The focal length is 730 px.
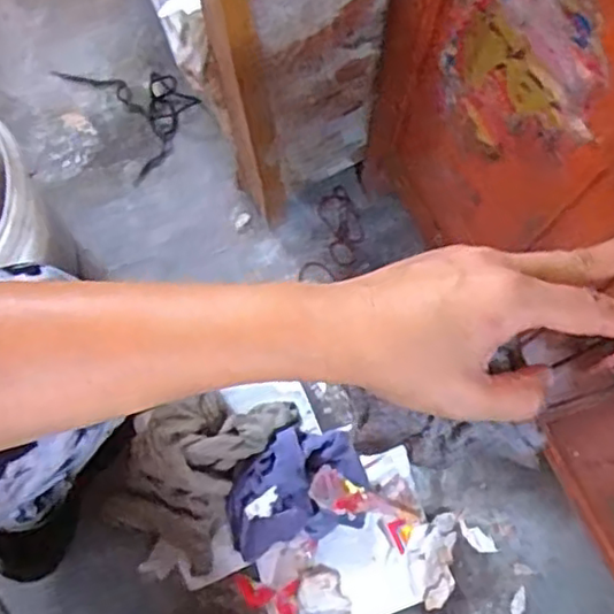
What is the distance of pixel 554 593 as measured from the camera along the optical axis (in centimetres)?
83.9

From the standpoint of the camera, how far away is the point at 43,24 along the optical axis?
3.370ft

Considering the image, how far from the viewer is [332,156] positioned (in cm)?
83.6

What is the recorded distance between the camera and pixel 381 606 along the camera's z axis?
0.822 metres

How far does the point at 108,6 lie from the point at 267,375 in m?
0.855

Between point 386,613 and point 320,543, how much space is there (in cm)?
10.5

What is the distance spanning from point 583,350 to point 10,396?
0.376 metres

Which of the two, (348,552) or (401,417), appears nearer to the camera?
(401,417)

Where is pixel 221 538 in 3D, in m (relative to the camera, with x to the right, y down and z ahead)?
(-0.097, 0.261, 0.826)

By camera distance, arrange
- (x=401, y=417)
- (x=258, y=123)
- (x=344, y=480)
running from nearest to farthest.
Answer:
(x=401, y=417) < (x=258, y=123) < (x=344, y=480)

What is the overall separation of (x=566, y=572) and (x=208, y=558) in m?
0.414

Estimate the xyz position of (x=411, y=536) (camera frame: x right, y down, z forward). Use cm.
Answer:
(11.8, 26.1, 83.7)

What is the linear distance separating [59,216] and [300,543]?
50.8 centimetres

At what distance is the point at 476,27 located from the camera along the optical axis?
476mm

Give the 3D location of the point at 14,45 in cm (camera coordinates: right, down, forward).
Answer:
(-40.8, -36.4, 101.4)

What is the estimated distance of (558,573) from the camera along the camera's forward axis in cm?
85.1

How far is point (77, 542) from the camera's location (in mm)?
832

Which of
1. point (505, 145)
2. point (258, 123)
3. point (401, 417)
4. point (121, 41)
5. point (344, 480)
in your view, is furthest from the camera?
point (121, 41)

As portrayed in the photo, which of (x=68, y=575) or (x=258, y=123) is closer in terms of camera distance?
(x=258, y=123)

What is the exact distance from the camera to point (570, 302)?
1.096 feet

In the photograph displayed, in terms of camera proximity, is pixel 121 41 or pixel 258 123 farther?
pixel 121 41

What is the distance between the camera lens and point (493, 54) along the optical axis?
0.464 metres
